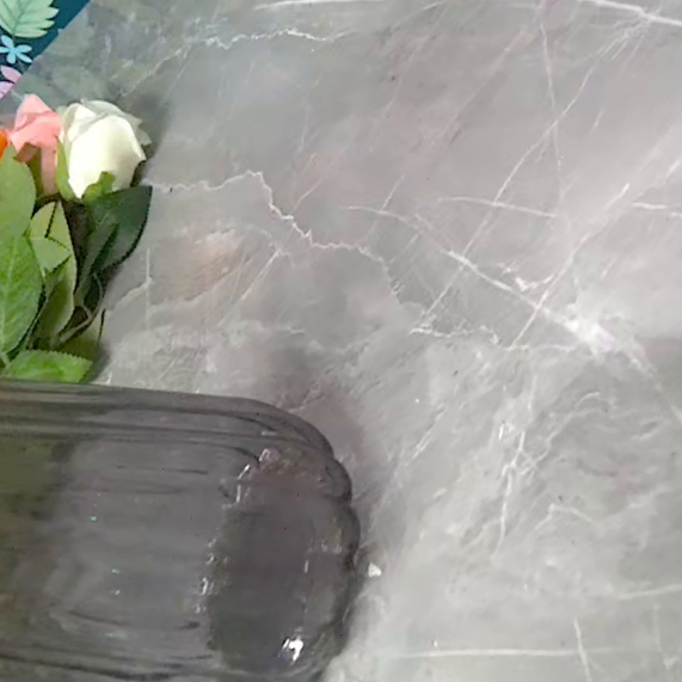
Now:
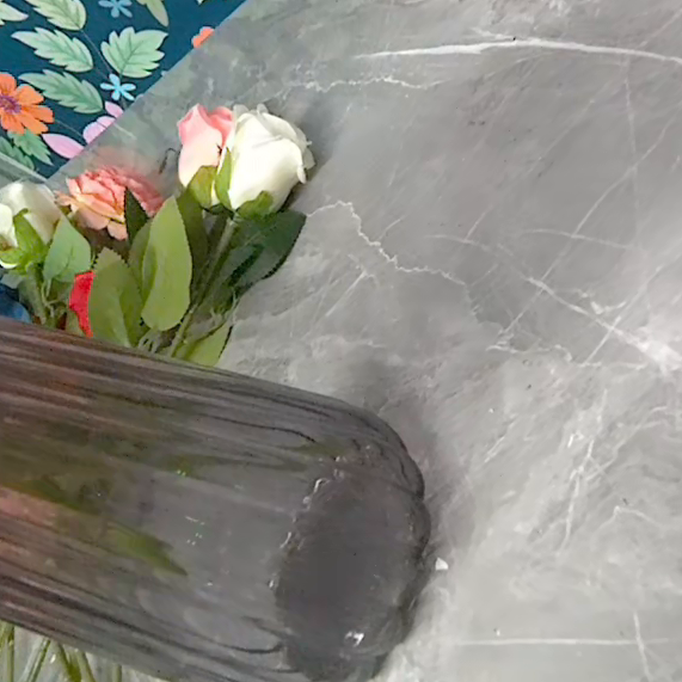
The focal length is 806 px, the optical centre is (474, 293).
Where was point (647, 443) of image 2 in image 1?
[581, 433]
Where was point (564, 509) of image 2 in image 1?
[497, 507]
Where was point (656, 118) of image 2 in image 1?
[575, 68]
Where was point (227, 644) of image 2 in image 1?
out of view
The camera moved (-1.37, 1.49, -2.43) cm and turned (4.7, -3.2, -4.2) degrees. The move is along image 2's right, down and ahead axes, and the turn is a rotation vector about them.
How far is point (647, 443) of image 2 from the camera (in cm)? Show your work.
Match in image 1: (581, 433)
Lens distortion: small, but non-square pixels can throw off triangulation
Depth ≈ 24.4 cm
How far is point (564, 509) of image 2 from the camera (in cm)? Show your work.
Match in image 1: (497, 507)
Lens distortion: small, but non-square pixels can throw off triangulation
Depth ≈ 25.4 cm
